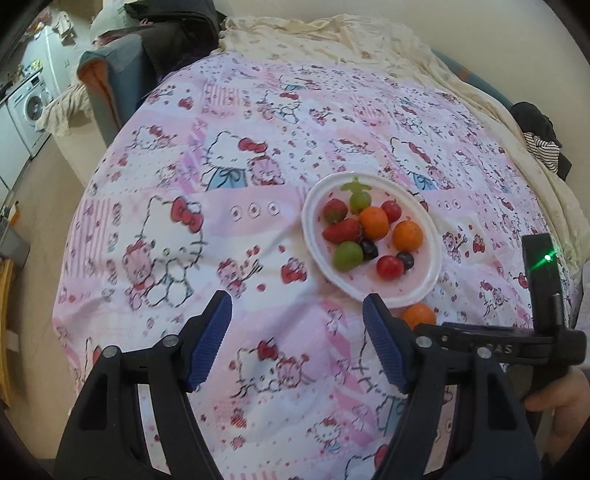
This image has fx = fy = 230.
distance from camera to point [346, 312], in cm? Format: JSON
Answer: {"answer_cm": 22.6}
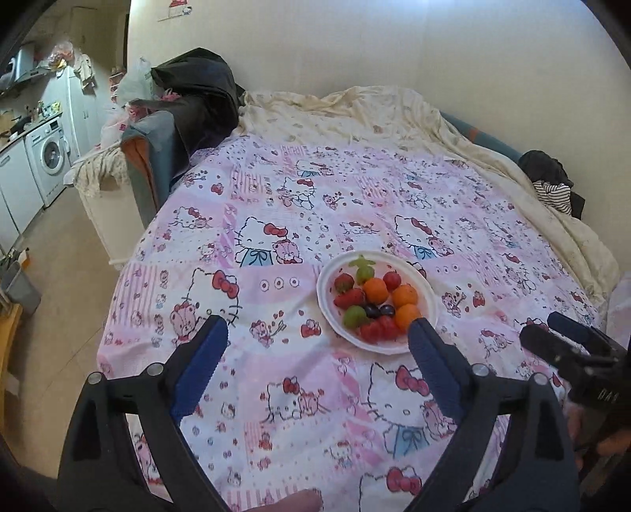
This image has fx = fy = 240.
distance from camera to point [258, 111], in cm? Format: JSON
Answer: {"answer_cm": 111.1}
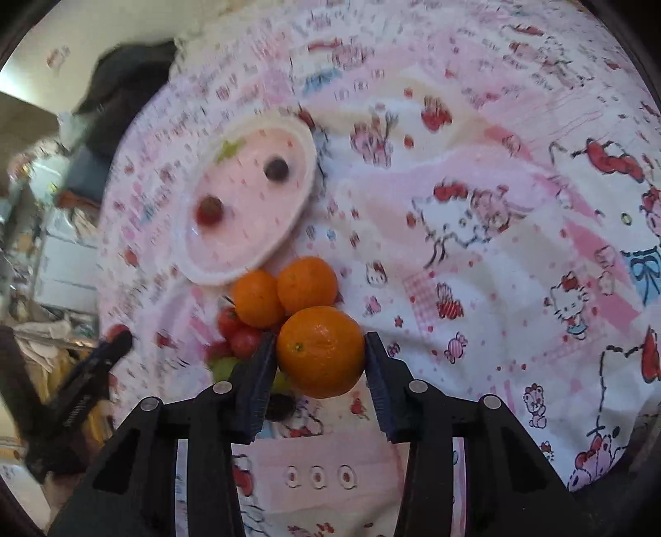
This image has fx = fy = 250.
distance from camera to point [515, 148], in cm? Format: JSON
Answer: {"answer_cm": 12.4}
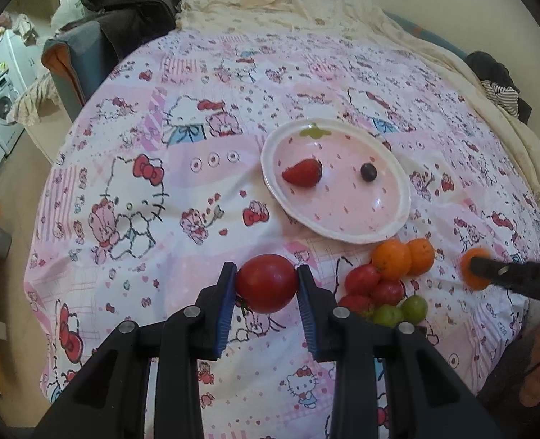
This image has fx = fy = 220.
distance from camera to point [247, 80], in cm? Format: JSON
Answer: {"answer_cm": 36.3}
